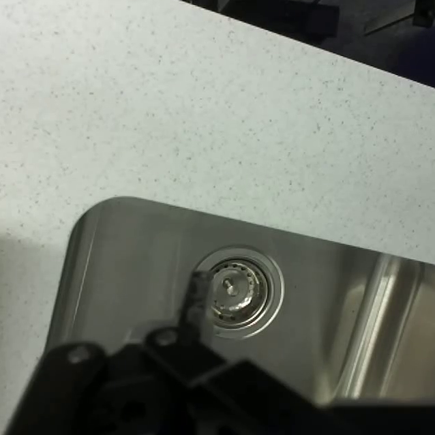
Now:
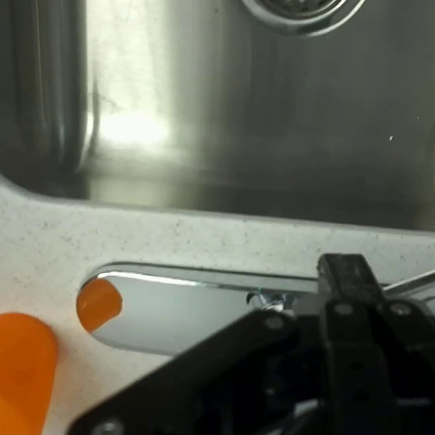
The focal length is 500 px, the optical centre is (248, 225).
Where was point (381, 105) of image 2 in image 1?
hidden
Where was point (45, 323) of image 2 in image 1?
out of view
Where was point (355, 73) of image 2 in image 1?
[262, 364]
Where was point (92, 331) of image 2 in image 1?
out of view
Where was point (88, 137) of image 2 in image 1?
hidden
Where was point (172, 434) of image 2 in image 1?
on the gripper
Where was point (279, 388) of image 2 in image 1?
on the gripper
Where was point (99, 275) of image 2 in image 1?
out of view
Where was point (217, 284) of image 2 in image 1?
out of view
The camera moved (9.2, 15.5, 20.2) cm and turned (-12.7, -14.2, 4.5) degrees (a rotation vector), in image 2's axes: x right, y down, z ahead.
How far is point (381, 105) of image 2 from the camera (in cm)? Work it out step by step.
Same point in image 1: hidden, so can't triangulate
Depth ≈ 43.1 cm
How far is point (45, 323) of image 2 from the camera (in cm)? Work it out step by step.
Same point in image 1: out of view, so can't triangulate
Depth ≈ 32.3 cm
